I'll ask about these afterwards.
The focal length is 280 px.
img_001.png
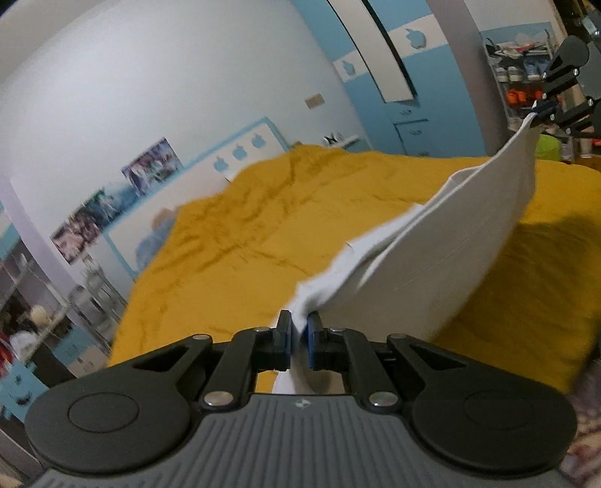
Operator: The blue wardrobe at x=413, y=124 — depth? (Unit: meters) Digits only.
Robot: 1.86
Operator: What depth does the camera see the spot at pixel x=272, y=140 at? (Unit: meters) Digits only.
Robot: 2.05
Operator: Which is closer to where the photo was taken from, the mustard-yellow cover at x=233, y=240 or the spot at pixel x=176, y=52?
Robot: mustard-yellow cover at x=233, y=240
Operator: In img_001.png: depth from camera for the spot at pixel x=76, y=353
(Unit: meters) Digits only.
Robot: 1.44
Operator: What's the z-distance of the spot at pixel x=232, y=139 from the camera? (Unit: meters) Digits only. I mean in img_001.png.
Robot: 1.96
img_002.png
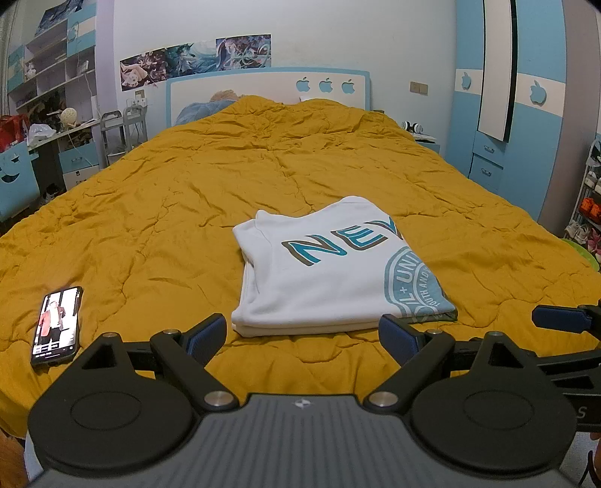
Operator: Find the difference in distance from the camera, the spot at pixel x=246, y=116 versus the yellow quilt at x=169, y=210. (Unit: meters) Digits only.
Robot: 0.90
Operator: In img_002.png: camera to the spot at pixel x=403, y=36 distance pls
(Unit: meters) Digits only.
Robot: 1.67
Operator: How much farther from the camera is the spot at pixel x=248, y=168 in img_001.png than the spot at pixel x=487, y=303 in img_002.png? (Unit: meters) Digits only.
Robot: 1.47
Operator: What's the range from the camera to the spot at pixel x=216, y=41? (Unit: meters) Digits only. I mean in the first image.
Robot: 1.71
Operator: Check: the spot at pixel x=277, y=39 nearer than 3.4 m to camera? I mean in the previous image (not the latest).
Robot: yes
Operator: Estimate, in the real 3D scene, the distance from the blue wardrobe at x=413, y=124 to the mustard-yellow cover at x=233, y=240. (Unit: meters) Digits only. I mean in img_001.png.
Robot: 1.61
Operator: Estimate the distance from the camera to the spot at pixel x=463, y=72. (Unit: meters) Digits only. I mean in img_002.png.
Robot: 1.68
